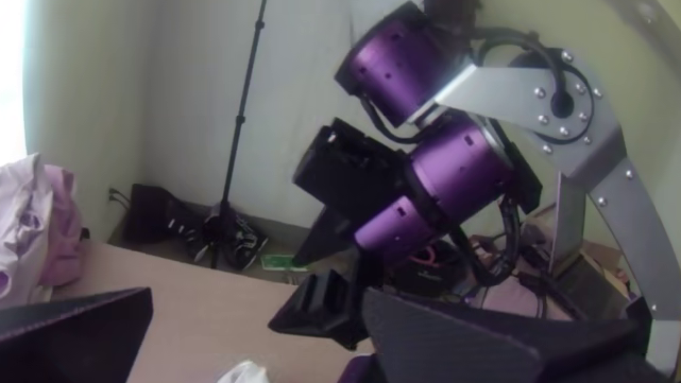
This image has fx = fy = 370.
is pixel [185, 128] more distant from the lens than pixel [252, 306] Yep
Depth estimate for pixel [19, 140], please. Answer in inches. Number only. 26.0
Need the farther of pixel [84, 110] and pixel [180, 135] from the camera. pixel [180, 135]
What's the z-distance of pixel [427, 360] from the camera? Answer in inches. Number only. 3.0
I need the actual distance from pixel [252, 306] to pixel [427, 360], not the on-screen one. Answer in inches. Number only. 18.4
